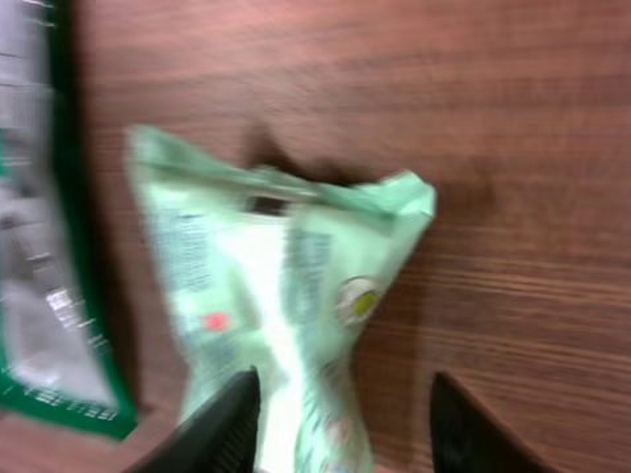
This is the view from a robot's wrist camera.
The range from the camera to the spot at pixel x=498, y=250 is 114 millimeters.
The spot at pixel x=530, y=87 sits 98 millimeters from the camera.
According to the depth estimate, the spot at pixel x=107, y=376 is 191 millimeters from the camera.
